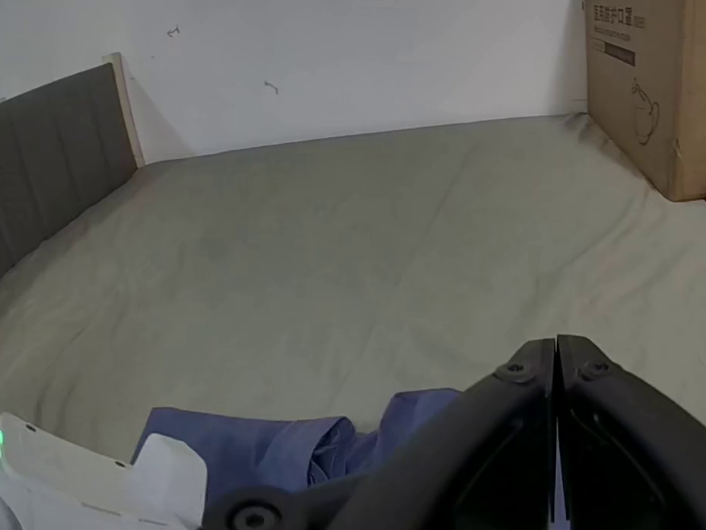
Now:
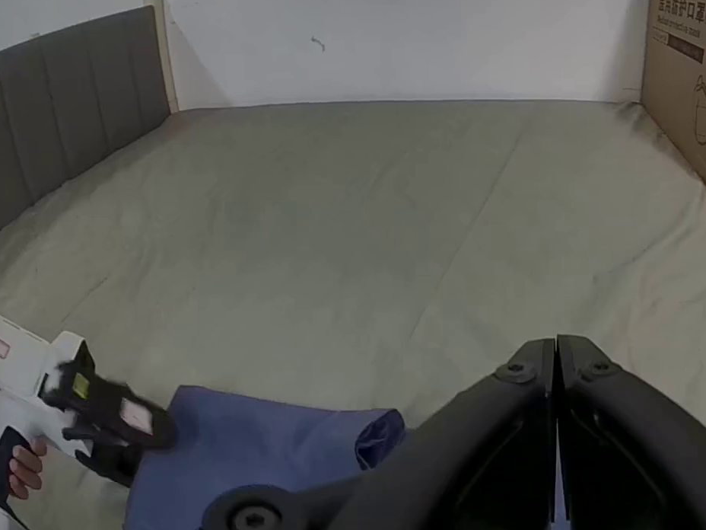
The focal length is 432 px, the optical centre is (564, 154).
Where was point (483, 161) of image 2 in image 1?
[432, 183]
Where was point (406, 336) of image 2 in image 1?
[359, 350]
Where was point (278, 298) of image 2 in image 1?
[242, 327]
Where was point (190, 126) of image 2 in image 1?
[156, 179]
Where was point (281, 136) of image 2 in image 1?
[242, 179]
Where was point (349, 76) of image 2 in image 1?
[304, 116]
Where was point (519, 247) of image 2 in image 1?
[464, 260]
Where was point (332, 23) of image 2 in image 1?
[283, 66]
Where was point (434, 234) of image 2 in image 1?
[385, 256]
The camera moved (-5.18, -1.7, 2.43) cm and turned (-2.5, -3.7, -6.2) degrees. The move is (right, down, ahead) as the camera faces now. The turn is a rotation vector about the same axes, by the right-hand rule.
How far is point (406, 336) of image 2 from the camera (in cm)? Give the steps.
In image 1: (359, 350)
Lens distortion: too large to triangulate
Depth ≈ 39.0 cm
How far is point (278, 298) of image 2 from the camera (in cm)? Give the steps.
In image 1: (242, 327)
Lens distortion: too large to triangulate
Depth ≈ 40.9 cm
